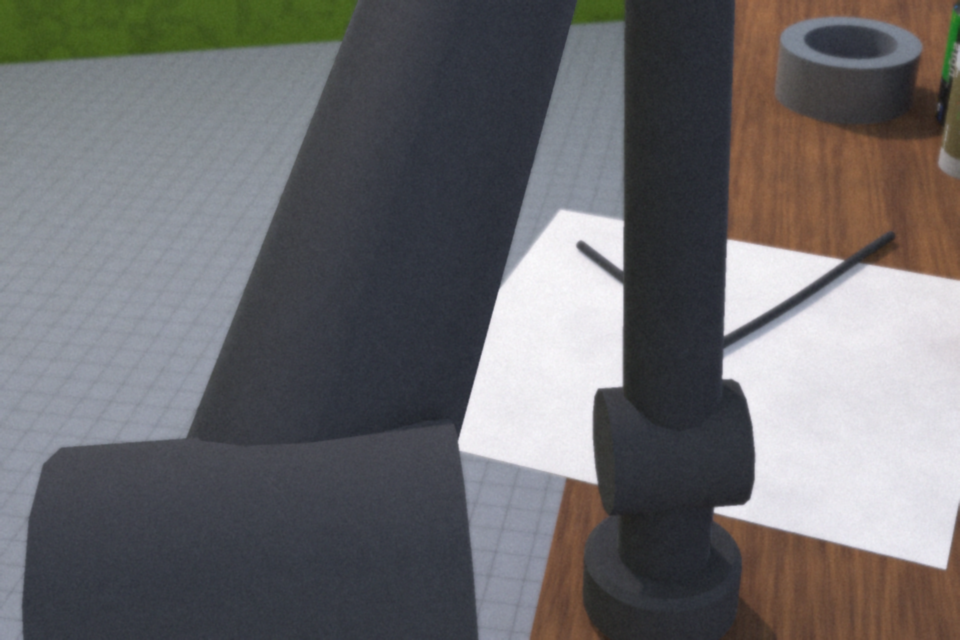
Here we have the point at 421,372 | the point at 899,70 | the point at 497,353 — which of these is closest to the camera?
the point at 421,372

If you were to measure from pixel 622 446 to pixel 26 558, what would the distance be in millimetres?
425

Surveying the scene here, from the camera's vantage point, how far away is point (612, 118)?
3119 millimetres

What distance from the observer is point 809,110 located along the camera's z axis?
114.5 centimetres

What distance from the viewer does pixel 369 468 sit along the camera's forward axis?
0.671 feet

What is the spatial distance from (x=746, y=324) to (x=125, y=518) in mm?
711

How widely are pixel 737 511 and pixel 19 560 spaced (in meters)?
1.437

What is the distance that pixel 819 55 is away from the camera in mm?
1134

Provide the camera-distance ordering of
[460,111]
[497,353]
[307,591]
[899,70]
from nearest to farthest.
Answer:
[307,591] → [460,111] → [497,353] → [899,70]

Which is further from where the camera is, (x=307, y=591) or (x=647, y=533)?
(x=647, y=533)

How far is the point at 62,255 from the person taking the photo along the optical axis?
8.656 feet

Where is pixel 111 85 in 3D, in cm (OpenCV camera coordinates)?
(-86.9, -55.3, 331.7)

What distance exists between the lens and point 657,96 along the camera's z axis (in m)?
0.549

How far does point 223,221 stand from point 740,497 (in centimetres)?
223.1

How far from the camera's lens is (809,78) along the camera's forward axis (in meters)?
1.133

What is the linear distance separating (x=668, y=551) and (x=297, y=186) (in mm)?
424

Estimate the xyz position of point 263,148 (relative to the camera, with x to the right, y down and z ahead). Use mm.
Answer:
(-464, -368, 3016)

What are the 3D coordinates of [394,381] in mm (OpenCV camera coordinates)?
(-13, 10, 220)

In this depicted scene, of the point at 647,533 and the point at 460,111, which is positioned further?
the point at 647,533

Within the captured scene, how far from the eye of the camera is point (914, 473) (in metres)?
0.759

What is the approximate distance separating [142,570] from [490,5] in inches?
5.04

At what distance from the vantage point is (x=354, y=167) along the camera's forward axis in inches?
9.50
